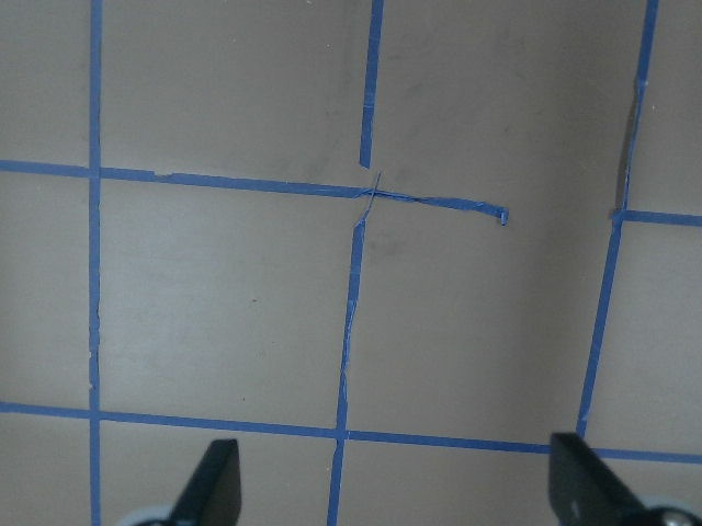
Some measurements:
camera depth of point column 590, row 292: 48.2 centimetres
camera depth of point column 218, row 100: 45.3 centimetres
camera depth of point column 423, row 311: 48.6 centimetres
